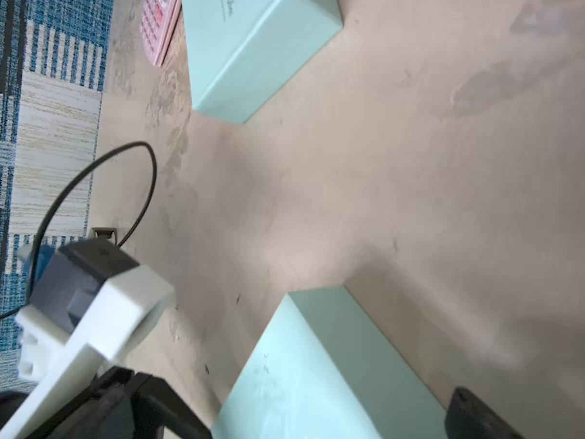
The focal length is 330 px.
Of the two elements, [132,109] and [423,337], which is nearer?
[423,337]

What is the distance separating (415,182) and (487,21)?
5.8cm

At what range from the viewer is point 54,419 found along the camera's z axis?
150mm

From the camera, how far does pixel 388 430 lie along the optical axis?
102 millimetres

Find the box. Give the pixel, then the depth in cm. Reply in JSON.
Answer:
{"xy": [331, 427], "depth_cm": 11.1}

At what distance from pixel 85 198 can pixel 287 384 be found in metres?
0.63

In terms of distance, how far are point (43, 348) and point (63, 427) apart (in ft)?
0.29

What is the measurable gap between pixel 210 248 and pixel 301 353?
0.14 m

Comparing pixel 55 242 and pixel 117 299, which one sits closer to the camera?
pixel 117 299

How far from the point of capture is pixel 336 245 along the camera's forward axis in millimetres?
161

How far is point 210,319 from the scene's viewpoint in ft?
0.80

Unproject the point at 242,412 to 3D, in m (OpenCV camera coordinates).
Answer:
(-0.023, 0.082, 0.147)

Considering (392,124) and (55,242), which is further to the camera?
(55,242)

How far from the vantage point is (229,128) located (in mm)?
238

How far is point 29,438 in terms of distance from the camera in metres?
0.14

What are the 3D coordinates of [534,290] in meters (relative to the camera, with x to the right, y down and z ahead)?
(0.076, 0.021, 0.104)

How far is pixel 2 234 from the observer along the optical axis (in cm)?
54.1

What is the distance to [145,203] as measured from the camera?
0.34 metres
